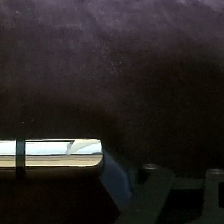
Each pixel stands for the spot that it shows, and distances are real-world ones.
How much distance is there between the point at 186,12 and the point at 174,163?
145 millimetres

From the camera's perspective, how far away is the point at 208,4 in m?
0.280

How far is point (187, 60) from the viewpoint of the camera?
22.7 cm

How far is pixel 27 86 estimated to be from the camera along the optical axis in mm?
175

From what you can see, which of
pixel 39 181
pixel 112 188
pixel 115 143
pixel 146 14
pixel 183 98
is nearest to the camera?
pixel 112 188

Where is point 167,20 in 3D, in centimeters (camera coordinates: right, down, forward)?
(4.9, -7.5, 24.5)

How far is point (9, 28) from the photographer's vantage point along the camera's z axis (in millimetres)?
193

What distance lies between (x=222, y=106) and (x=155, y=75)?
0.186 ft

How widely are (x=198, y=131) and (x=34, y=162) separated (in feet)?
0.379

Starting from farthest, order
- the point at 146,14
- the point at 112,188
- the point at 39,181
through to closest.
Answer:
1. the point at 146,14
2. the point at 39,181
3. the point at 112,188

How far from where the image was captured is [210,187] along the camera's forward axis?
0.089m

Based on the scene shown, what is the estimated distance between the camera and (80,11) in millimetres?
221

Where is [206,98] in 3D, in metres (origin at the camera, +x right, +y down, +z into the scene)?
(0.069, -0.009, 0.213)

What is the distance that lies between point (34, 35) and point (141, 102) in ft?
0.276

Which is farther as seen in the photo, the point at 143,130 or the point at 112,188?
the point at 143,130

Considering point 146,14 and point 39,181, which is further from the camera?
point 146,14

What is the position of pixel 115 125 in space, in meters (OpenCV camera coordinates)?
(0.002, 0.008, 0.180)

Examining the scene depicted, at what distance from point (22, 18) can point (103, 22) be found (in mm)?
60

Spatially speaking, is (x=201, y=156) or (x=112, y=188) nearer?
(x=112, y=188)

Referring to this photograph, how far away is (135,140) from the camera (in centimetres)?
17.9

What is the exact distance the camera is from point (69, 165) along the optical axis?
0.426 ft

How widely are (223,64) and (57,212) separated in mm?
174

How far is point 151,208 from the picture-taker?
0.079m
